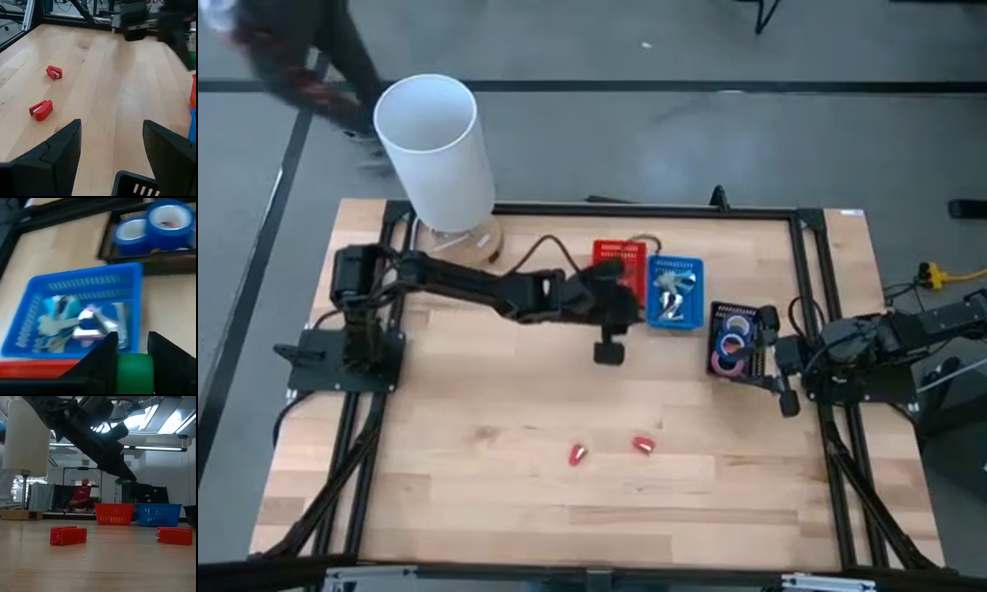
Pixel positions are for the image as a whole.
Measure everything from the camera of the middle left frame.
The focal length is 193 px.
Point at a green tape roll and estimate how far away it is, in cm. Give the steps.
Pixel: (133, 375)
Edge pixels: (117, 382), (153, 382)
Apparent size = 153 − 117 = 36 px
Physical size ≈ 1.6 cm
Depth = focal length × physical size / apparent size = 193 × 1.6 / 36 = 8.6 cm
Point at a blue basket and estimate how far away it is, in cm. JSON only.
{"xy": [41, 311], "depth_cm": 26.5}
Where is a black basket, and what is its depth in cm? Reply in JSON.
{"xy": [160, 257], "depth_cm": 24.0}
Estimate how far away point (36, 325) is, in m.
0.25
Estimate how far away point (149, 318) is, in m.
0.24
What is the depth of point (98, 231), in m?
0.38
